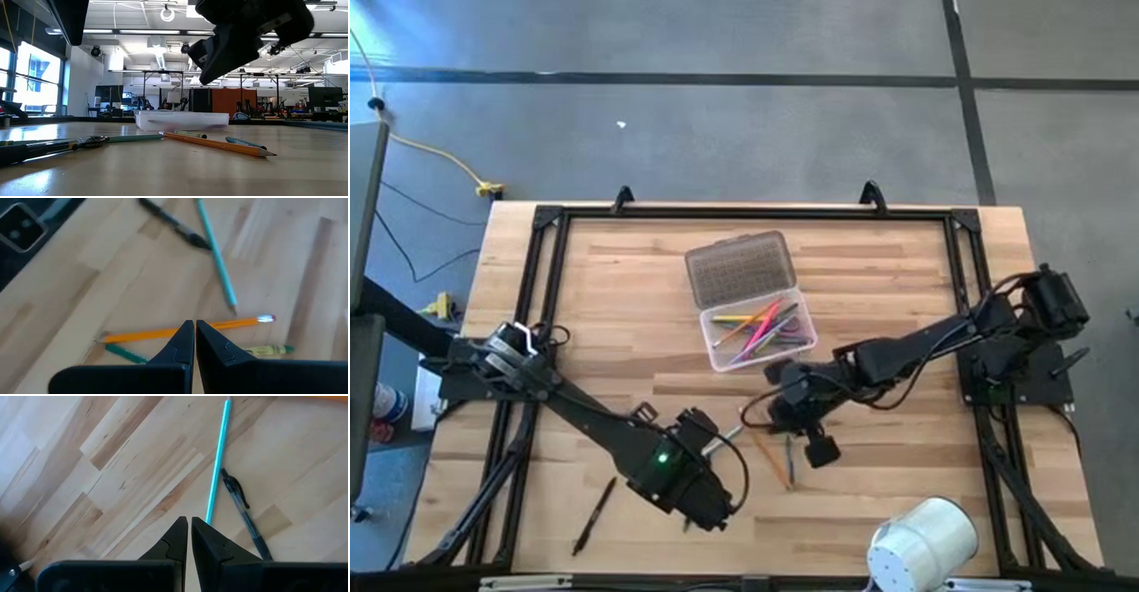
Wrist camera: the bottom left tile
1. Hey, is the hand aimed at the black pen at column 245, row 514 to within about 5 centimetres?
No.
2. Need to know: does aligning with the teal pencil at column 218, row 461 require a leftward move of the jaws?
No.
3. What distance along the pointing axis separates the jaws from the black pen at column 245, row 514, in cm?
8.9 centimetres.
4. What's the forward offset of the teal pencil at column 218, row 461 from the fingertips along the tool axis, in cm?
11.2 centimetres.
